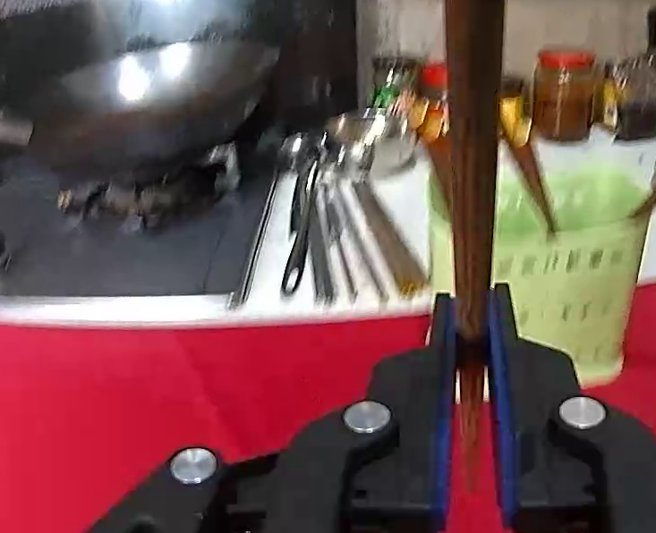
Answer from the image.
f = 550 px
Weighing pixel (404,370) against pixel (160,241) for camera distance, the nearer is pixel (404,370).
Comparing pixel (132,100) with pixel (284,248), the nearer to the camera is pixel (284,248).
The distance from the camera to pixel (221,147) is 64.5 centimetres.
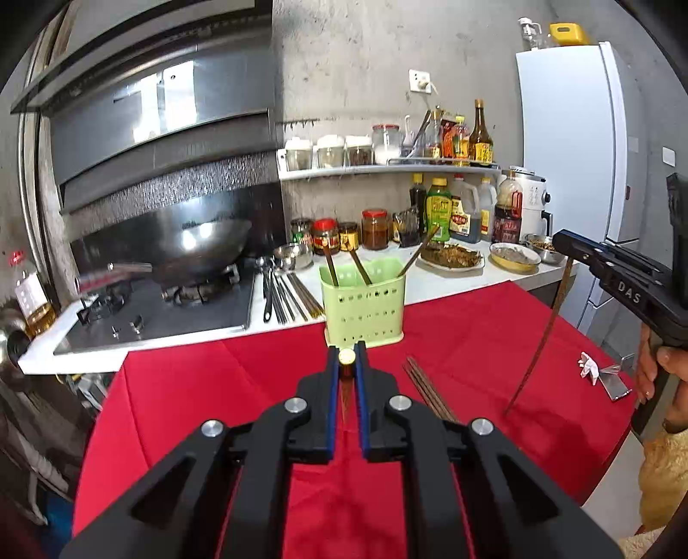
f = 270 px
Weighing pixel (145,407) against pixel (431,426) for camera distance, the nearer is pixel (431,426).
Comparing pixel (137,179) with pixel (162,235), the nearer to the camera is pixel (137,179).
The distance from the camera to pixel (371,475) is 25.8 centimetres.
